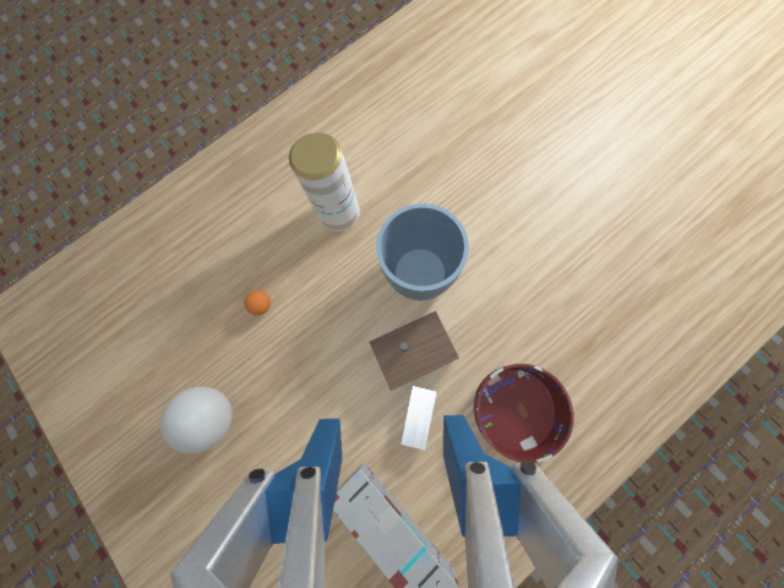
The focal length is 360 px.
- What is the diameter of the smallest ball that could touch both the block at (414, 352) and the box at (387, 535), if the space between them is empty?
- 0.085 metres.
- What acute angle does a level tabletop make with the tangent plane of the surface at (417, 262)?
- 0 deg.
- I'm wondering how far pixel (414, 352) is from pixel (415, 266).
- 0.117 metres.
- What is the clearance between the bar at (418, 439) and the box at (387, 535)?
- 0.047 metres.
